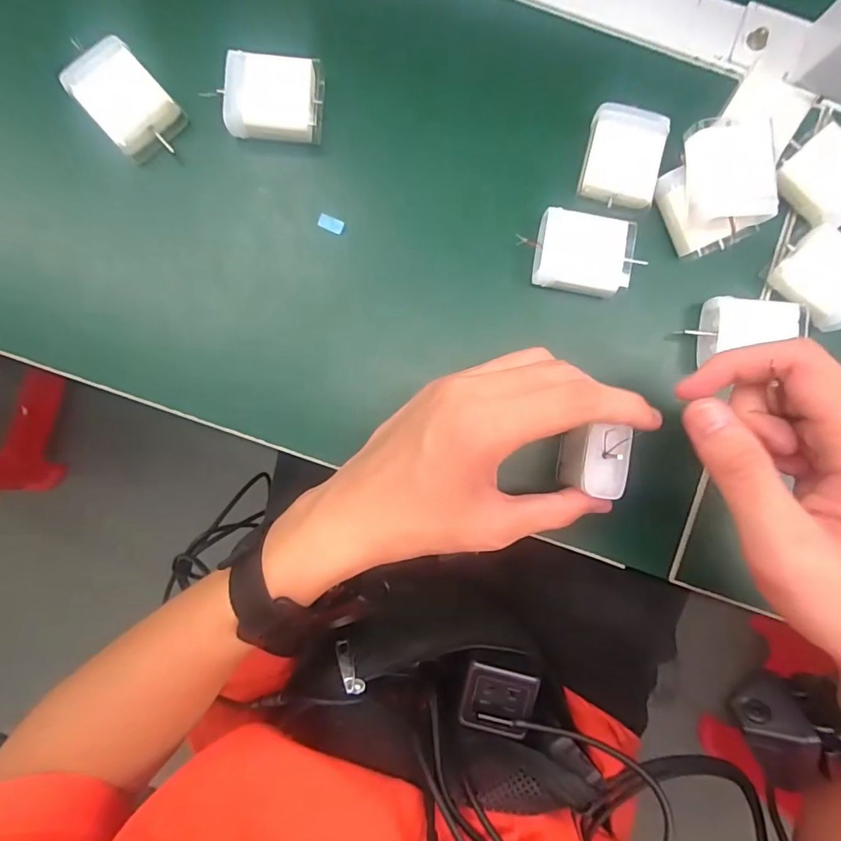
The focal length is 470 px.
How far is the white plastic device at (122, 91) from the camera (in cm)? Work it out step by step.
Edge pixels: (85, 51), (174, 153)
Physical size ~ 7.5 cm
Size in the image = sqrt((174 - 85)**2 + (153 - 51)**2) = 135 px
Depth = focal length * physical size / size in the image = 470 * 7.5 / 135 = 26.1 cm
